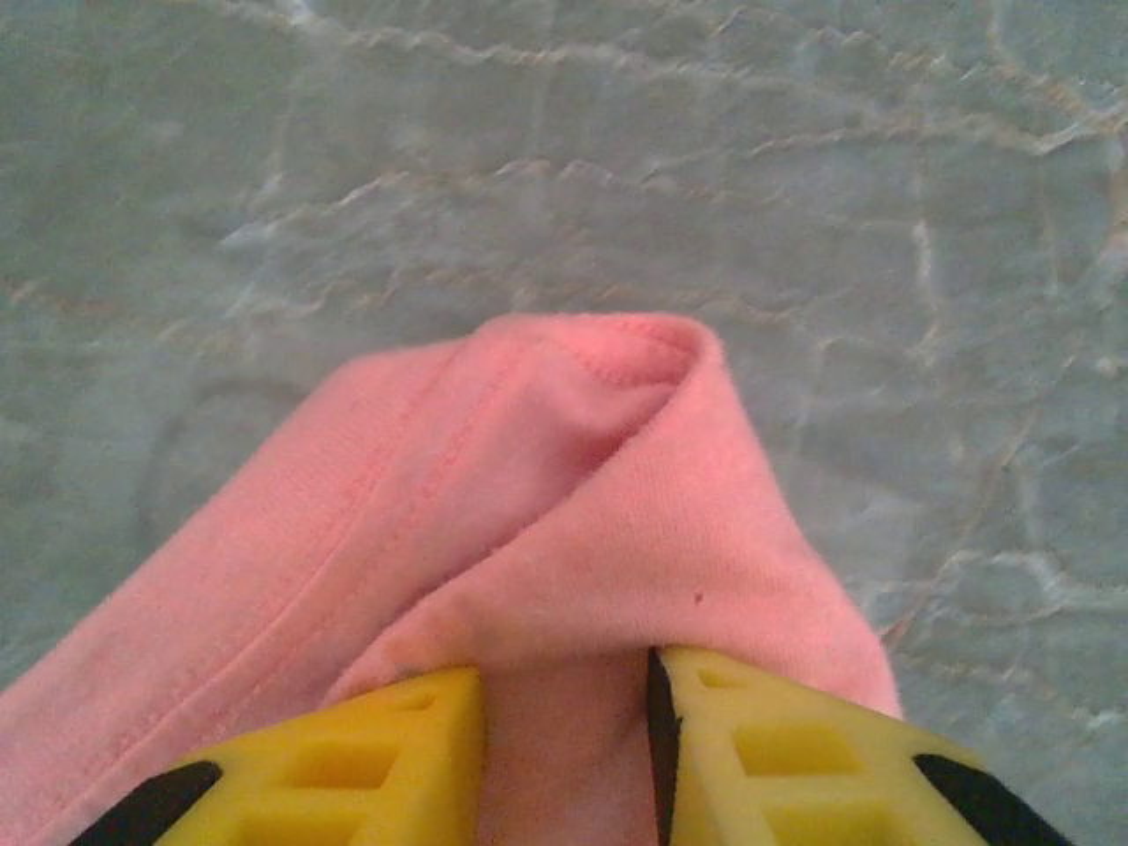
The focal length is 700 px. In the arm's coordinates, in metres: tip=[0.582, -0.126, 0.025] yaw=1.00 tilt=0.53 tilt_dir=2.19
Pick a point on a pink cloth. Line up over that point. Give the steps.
Pink cloth: pixel (534, 501)
Where the gripper would land: (564, 681)
Error right in the image ≈ -0.005 m
Error up in the image ≈ 0.024 m
Image right, in the arm's axes = (cos(yaw), sin(yaw)) = (cos(1.00), sin(1.00)) = (0.540, 0.841)
Image up, in the arm's axes = (-sin(yaw), cos(yaw)) = (-0.841, 0.540)
Move = error right × image right + error up × image up = -0.005 × (0.540, 0.841) + 0.024 × (-0.841, 0.540) = (-0.023, 0.009) m
Goal = tip + move = (0.582, -0.126) + (-0.023, 0.009) = (0.559, -0.117) m
Distance to move = √((-0.023)² + 0.009²) = 0.025 m
Lined up to begin with (within 0.02 m)? 0.025 ≥ 0.02, so no
